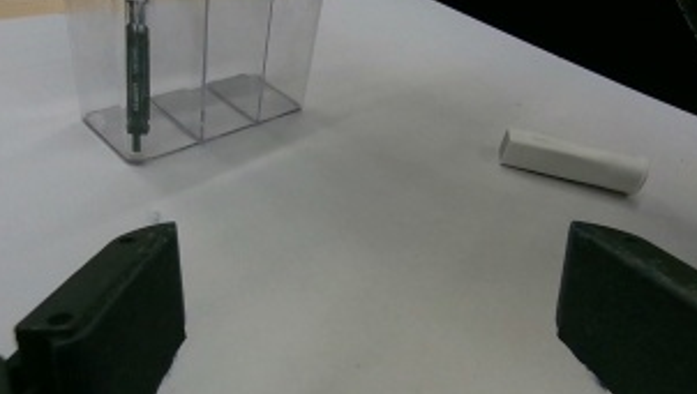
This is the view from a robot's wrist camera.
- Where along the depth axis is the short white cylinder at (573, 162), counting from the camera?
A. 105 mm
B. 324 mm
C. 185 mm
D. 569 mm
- B
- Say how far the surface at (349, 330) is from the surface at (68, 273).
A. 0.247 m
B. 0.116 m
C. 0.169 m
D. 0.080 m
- B
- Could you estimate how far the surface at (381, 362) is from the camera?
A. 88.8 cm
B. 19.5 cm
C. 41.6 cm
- B
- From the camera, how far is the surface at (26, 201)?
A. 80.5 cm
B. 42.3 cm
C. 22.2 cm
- C
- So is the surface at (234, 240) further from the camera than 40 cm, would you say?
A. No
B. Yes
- A
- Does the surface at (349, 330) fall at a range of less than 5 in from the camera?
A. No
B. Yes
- A
